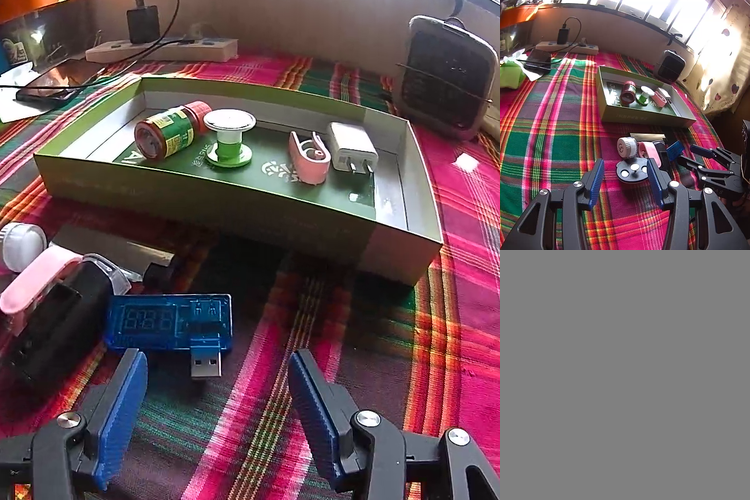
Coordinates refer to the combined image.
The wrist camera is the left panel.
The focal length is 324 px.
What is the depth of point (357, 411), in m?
0.077
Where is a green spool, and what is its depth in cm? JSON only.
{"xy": [228, 137], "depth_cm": 19.9}
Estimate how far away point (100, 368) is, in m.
0.131
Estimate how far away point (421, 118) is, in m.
0.286
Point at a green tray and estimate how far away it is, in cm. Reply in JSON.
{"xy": [216, 195], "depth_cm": 15.5}
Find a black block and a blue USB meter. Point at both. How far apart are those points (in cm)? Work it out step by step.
Black block: pixel (57, 330), depth ≈ 12.0 cm
Blue USB meter: pixel (169, 321), depth ≈ 12.9 cm
Gap across the image ≈ 4.6 cm
Depth gap = 12.9 - 12.0 = 0.9 cm
Total distance = √(gap across the image² + depth gap²) = √(4.6² + 0.9²) = 4.7 cm
